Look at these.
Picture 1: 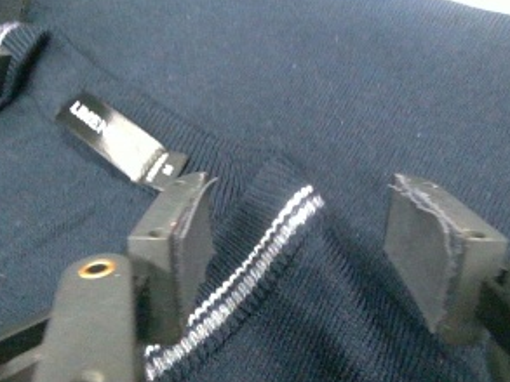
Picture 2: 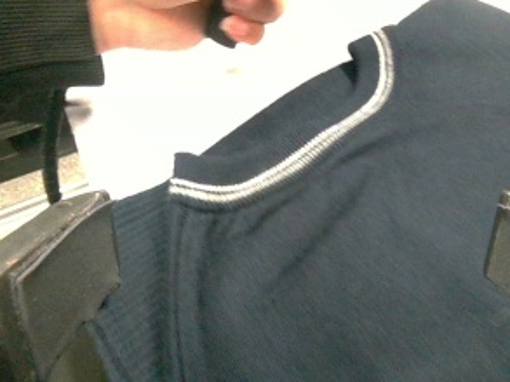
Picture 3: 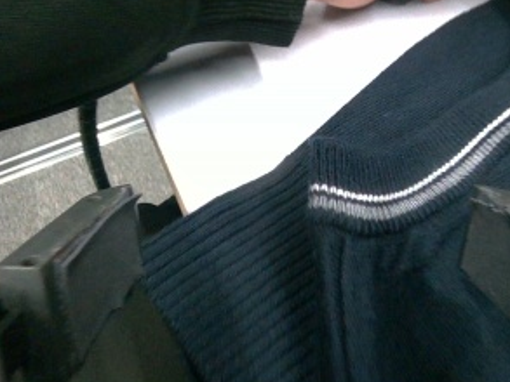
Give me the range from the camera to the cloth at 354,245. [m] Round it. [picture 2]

Looks like 0.16 m.

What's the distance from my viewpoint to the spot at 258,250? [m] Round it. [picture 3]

Somewhere near 0.12 m.

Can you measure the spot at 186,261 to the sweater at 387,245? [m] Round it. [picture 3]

0.06 m

